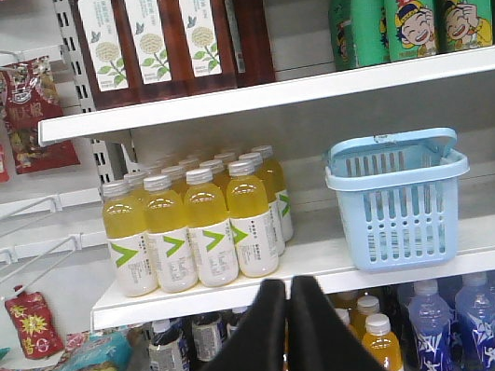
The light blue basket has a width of 16.5 centimeters.
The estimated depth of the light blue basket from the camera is 65.0 centimeters.
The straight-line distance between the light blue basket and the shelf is 24.9 centimeters.
